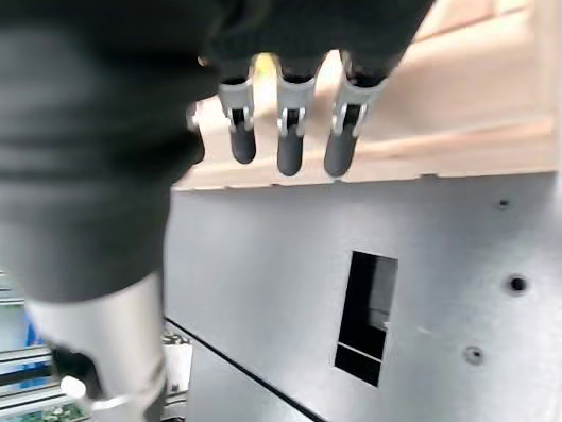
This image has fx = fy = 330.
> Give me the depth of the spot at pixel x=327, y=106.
138 mm
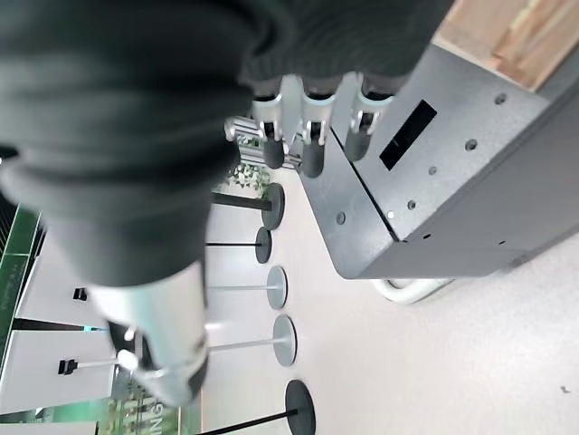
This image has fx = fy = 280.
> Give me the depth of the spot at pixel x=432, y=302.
670 mm
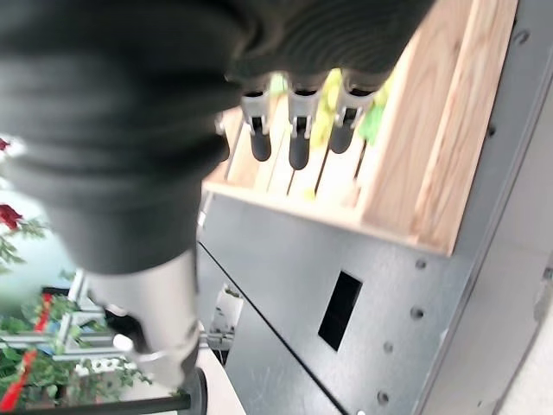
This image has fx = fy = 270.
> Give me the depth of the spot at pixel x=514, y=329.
194 mm
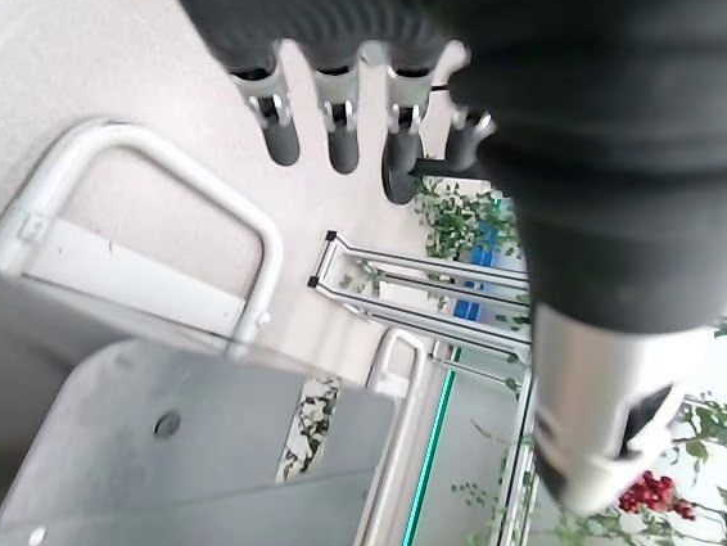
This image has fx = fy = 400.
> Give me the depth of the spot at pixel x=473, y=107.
66 mm
